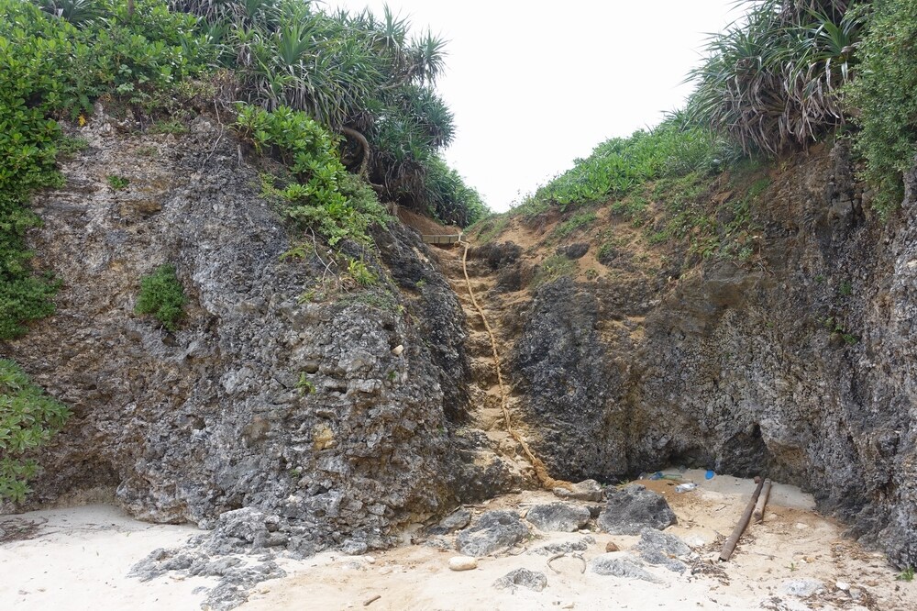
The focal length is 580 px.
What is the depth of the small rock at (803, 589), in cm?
490.6
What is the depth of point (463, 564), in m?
5.535
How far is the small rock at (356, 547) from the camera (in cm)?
593.0
